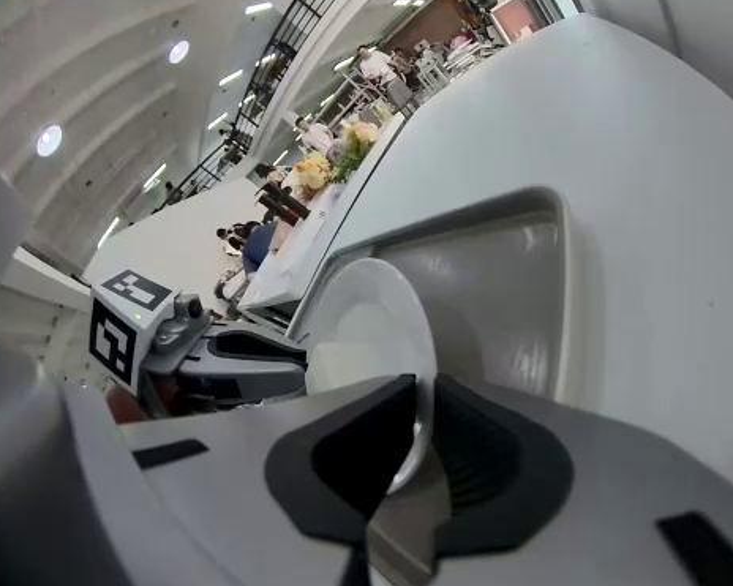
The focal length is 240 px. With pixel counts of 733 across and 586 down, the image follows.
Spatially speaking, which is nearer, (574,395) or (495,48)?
(574,395)

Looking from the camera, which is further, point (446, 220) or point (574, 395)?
point (446, 220)

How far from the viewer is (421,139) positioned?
45.3 centimetres

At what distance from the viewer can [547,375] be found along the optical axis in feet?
0.291

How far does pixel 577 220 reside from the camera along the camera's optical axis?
111 mm

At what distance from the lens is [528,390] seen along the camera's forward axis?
0.094 m

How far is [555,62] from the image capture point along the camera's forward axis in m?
0.198

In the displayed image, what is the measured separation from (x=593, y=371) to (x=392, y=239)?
0.215m

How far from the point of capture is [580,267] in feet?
0.333

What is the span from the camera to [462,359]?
134 millimetres

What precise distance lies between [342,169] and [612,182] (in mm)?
834

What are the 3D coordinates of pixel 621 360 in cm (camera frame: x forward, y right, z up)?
(6.9, 11.2, -3.7)

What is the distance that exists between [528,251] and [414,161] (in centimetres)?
36.2

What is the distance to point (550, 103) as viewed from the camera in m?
0.176

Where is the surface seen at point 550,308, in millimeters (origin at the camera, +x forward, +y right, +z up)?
(99, 92, -11)

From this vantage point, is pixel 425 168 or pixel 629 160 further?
pixel 425 168

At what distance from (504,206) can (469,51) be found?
4694mm

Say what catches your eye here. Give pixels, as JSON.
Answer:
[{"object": "plate", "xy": [365, 313]}]
